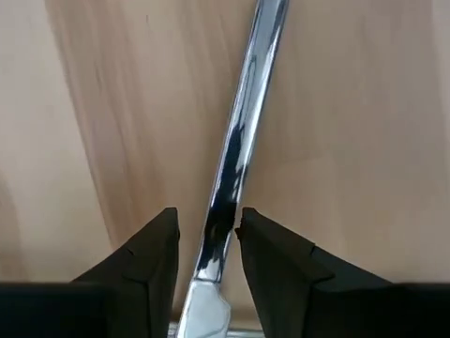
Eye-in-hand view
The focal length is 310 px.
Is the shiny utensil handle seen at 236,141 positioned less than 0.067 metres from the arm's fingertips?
Yes.
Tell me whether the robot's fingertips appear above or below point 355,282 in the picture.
Above.
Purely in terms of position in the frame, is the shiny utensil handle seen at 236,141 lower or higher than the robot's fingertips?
Higher.
